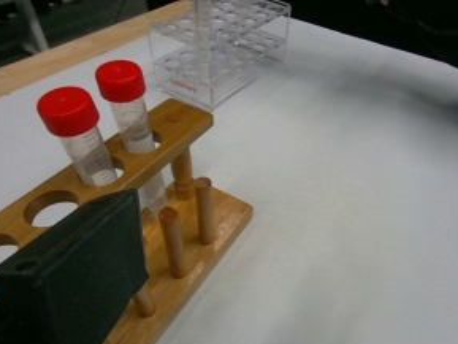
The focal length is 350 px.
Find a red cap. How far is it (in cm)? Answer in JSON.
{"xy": [67, 107], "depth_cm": 13.7}
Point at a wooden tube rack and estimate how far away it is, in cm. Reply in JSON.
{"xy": [178, 121], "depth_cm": 21.2}
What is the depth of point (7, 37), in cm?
168.4
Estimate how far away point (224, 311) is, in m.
0.22
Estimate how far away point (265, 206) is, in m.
0.28
